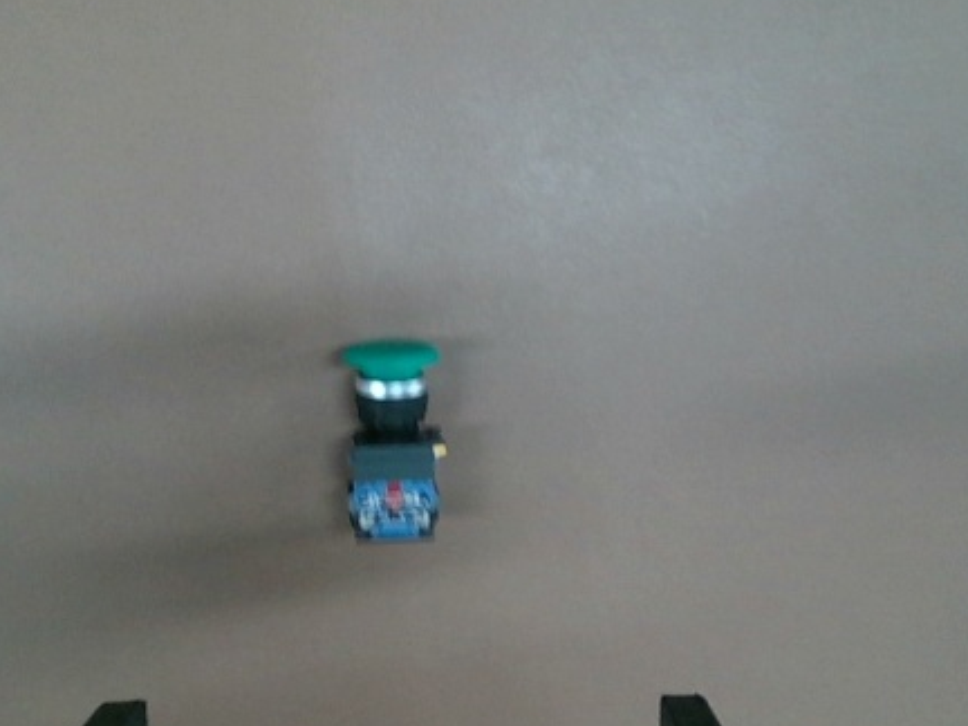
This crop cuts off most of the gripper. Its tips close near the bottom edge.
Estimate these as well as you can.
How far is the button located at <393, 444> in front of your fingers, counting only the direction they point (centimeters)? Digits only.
19.2
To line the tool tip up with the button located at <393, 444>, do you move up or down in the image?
up
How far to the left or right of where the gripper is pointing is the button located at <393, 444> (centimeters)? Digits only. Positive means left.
1.5
